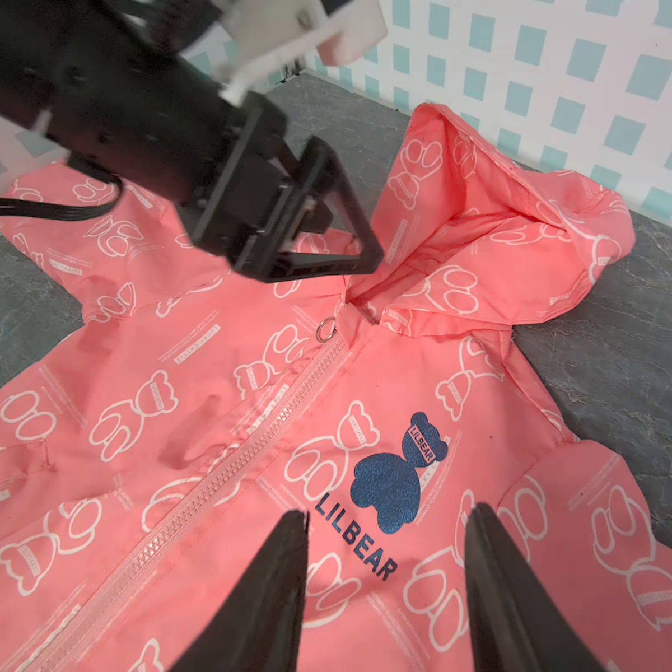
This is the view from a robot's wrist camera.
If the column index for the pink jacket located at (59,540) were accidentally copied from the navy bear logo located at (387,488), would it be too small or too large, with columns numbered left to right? Too large.
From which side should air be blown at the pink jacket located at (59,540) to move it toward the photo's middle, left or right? Left.
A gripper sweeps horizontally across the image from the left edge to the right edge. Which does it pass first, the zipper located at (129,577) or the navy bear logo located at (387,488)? The zipper.
